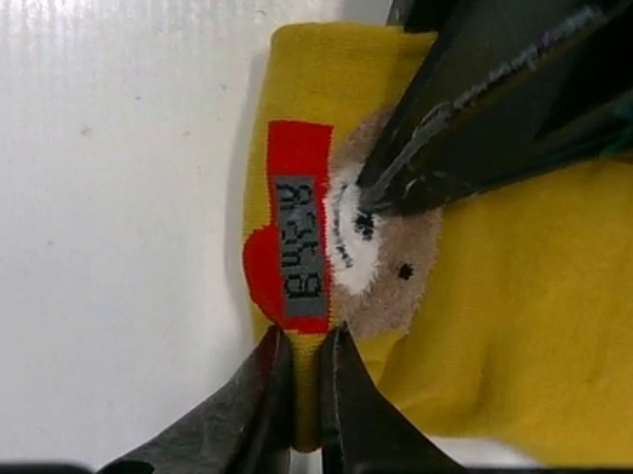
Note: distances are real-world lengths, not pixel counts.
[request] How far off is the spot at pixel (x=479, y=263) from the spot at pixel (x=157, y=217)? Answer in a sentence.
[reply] Measured point to point, the spot at pixel (x=157, y=217) and the spot at pixel (x=479, y=263) are 73 mm apart.
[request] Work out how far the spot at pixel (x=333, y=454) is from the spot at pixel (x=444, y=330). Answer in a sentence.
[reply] The spot at pixel (x=444, y=330) lies at a distance from the spot at pixel (x=333, y=454) of about 77 mm.
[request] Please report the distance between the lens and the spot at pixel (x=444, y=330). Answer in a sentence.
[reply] From where the picture was taken, the spot at pixel (x=444, y=330) is about 152 mm away.
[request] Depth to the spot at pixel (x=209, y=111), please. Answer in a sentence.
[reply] The range from the camera to the spot at pixel (x=209, y=111) is 152 mm.
